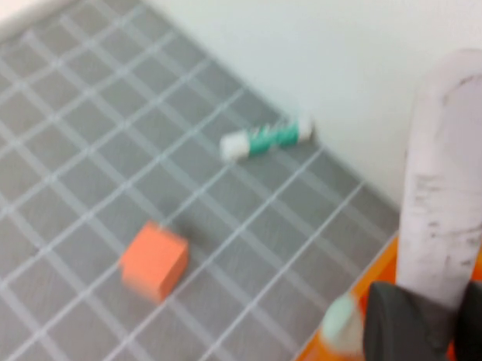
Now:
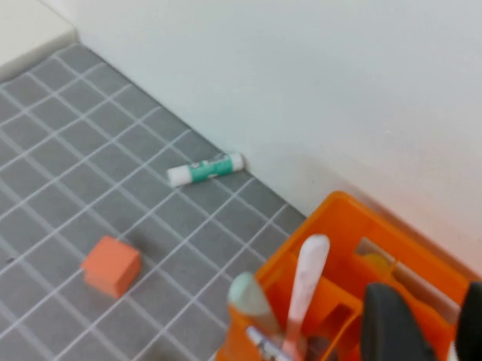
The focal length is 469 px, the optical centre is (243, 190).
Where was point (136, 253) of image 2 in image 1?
[184, 246]
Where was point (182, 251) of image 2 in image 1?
[237, 242]
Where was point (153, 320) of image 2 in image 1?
[203, 328]
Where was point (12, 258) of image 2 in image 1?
[38, 249]
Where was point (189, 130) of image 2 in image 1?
[246, 87]
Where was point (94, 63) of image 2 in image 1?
[134, 4]
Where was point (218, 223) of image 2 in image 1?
[281, 205]
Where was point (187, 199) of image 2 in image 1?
[244, 174]
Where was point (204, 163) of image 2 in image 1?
[265, 128]
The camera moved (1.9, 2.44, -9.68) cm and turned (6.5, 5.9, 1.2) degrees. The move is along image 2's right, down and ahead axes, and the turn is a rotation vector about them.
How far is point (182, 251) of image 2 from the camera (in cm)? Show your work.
Match in image 1: (237, 242)
Lens distortion: small
Corrected for the turn = (237, 242) rotated by (-6.5, -5.9, -1.2) degrees = (190, 298)
Disparity in y = 298 - 251 = 47 px
Pixels from centre = 298 - 190 = 108 px
Depth = (focal length · move down - pixels from centre · move ahead) / disparity = (469 · 2.44 - 108 · (-9.68)) / 47 = (1144.36 - (-1045.44)) / 47 = 2189.8 / 47 = 46.6 cm
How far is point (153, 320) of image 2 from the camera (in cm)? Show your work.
Match in image 1: (203, 328)
Lens distortion: small
Corrected for the turn = (203, 328) rotated by (-6.5, -5.9, -1.2) degrees = (155, 392)
Disparity in y = 392 - 320 = 72 px
Pixels from centre = 392 - 190 = 202 px
Depth = (focal length · move down - pixels from centre · move ahead) / disparity = (469 · 2.44 - 202 · (-9.68)) / 72 = (1144.36 - (-1955.36)) / 72 = 3099.72 / 72 = 43.1 cm
